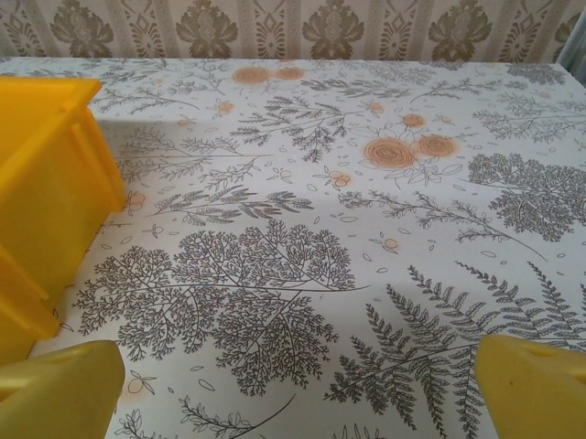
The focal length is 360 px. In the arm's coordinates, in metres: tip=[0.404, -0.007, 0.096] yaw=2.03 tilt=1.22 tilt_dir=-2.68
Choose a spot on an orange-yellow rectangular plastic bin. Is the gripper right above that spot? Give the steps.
Orange-yellow rectangular plastic bin: at (46, 175)
Where the gripper would land: (301, 437)
Gap right in the image ~ -0.122 m
Gap up in the image ~ 0.097 m
Image right, in the arm's axes = (cos(yaw), sin(yaw)) = (cos(2.03), sin(2.03)) = (-0.443, 0.896)
Image up, in the arm's axes = (-sin(yaw), cos(yaw)) = (-0.896, -0.443)
Move = gap right * image right + gap up * image up = -0.122 * (-0.443, 0.896) + 0.097 * (-0.896, -0.443) = (-0.033, -0.152) m
Target = tip + move = (0.404, -0.007) + (-0.033, -0.152) = (0.371, -0.159) m
Distance to move = sqrt((-0.033)**2 + (-0.152)**2) = 0.156 m
Lined up (within 0.02 m)? 0.156 >= 0.02, so no
